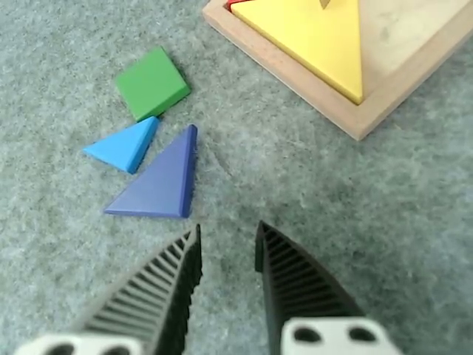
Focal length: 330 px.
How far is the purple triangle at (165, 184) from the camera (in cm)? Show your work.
Physical size ≈ 3.1 cm
Opposite edges: (147, 166), (190, 208)
Size in the image = √((190 - 147)² + (208 - 166)²) = 60 px
Depth = focal length · physical size / size in the image = 330 · 3.1 / 60 = 17.1 cm
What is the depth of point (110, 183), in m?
0.178
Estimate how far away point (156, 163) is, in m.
0.165
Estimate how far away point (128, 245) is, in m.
0.165
